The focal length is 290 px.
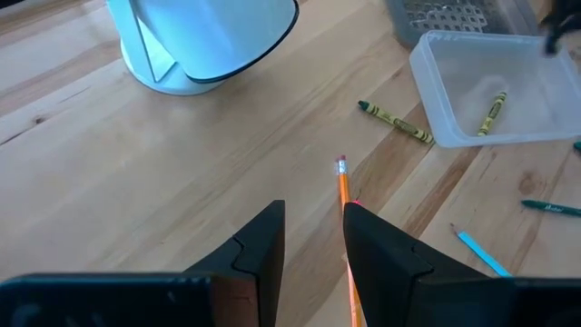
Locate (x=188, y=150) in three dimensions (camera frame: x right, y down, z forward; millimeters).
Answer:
(-90, -15, 255)

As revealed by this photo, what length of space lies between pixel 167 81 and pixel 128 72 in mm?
41

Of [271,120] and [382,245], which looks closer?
[382,245]

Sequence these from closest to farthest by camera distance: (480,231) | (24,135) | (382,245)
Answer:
(382,245) < (24,135) < (480,231)

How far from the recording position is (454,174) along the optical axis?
1.030ft

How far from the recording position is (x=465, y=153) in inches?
12.91

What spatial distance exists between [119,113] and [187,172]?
0.079 metres

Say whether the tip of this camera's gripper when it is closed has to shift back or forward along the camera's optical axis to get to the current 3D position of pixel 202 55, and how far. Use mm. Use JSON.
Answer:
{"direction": "forward", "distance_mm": 92}

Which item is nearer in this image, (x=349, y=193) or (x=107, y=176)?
(x=107, y=176)

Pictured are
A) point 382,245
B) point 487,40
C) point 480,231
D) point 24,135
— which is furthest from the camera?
point 487,40

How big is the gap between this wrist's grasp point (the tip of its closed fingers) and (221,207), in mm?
152

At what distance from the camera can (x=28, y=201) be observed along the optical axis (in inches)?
8.40

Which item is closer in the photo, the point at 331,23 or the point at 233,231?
the point at 233,231

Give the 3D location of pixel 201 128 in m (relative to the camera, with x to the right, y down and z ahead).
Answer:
(-0.082, -0.035, 0.264)

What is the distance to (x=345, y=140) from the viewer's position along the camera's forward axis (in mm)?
296

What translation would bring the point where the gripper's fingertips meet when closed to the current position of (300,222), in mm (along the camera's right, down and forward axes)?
(-4, 29, 146)

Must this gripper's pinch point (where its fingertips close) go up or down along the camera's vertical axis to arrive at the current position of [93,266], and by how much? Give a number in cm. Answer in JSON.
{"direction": "down", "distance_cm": 5.2}

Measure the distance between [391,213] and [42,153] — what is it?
0.981 feet

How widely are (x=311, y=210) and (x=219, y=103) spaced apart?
132 millimetres

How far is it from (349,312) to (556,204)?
0.932 feet

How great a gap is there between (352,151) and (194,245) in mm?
170

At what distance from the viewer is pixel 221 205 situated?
245mm

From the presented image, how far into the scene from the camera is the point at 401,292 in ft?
0.214

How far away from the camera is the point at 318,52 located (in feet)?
1.077

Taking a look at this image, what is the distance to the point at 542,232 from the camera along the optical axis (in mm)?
315

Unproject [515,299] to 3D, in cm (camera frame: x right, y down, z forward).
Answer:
(2.8, 1.6, 3.6)

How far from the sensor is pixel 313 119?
296 mm
